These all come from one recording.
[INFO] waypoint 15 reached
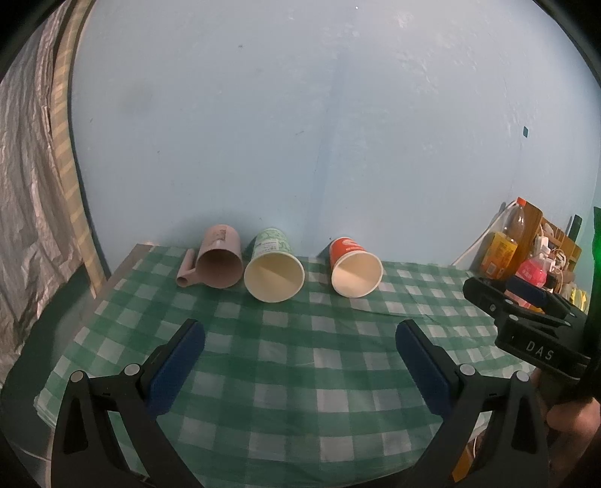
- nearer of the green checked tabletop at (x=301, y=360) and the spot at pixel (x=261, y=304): the green checked tabletop at (x=301, y=360)
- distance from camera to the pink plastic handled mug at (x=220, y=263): 370 mm
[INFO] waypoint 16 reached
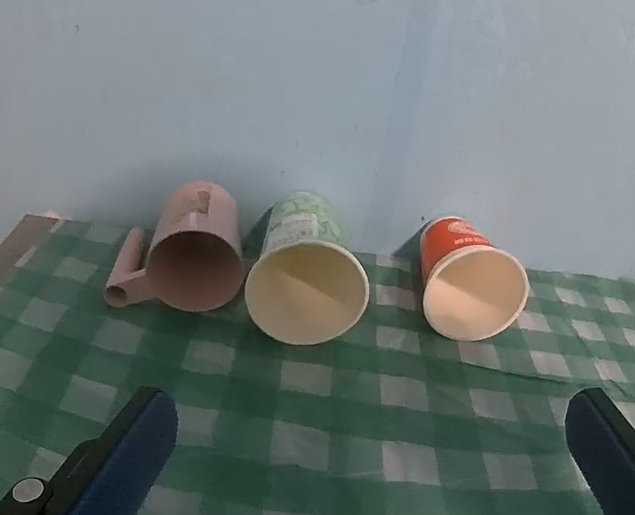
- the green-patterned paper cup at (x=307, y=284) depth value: 345 mm
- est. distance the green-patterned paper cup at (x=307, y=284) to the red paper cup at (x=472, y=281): 136 mm
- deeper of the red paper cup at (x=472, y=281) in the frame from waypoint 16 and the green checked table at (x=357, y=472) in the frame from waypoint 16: the red paper cup
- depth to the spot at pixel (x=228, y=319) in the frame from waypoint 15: 299 mm
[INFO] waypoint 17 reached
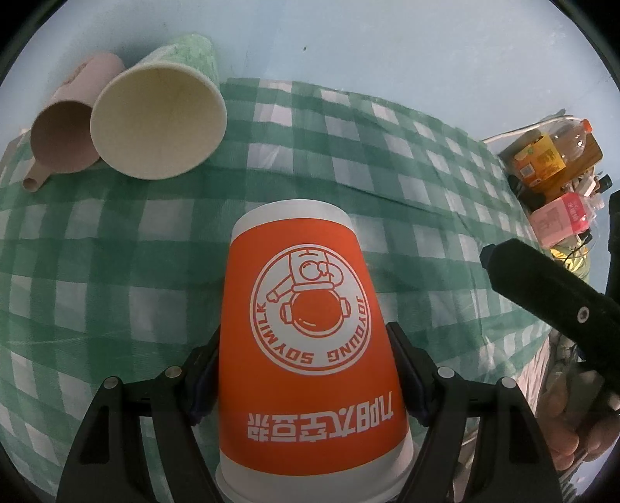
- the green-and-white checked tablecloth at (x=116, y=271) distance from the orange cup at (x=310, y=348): 125 mm
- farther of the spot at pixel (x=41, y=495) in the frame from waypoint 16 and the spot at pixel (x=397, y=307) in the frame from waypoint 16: the spot at pixel (x=397, y=307) in the frame from waypoint 16
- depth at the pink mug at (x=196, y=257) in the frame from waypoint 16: 378 mm
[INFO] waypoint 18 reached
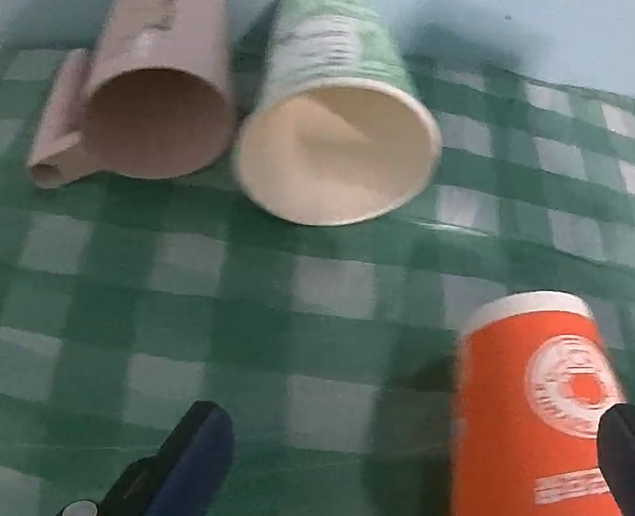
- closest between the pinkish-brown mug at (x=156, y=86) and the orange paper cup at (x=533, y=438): the orange paper cup
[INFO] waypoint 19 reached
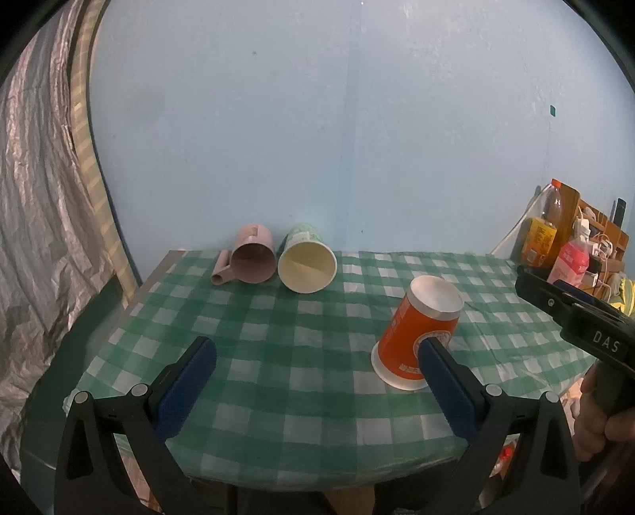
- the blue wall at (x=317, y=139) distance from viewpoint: 381 mm
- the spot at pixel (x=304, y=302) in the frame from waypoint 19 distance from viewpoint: 358 mm
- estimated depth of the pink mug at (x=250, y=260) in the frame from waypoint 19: 405 mm
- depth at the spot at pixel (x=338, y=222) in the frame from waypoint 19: 467 mm
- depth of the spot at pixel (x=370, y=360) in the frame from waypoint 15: 275 mm
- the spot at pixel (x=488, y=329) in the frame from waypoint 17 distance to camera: 191 mm
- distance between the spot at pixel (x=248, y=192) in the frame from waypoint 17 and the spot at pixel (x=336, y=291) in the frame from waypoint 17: 105 mm
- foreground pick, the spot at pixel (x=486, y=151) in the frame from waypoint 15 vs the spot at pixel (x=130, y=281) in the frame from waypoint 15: the spot at pixel (x=130, y=281) in the frame from waypoint 15
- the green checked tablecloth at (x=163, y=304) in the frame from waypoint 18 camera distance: 222 mm
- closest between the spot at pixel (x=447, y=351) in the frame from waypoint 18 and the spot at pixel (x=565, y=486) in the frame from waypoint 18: the spot at pixel (x=565, y=486) in the frame from waypoint 18
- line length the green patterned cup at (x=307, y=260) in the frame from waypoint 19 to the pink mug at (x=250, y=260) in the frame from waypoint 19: 102 mm
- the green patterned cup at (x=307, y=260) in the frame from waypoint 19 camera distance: 374 mm
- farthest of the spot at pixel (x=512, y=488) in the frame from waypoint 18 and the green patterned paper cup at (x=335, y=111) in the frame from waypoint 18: the green patterned paper cup at (x=335, y=111) in the frame from waypoint 18
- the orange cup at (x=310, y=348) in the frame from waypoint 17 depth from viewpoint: 68 mm
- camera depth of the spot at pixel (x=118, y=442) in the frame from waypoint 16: 85 mm
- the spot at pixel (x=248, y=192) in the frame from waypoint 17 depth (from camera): 153 mm
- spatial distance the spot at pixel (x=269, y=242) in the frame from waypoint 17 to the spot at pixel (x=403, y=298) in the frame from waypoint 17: 121 mm
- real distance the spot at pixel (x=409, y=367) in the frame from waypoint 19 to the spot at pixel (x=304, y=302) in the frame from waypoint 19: 183 mm
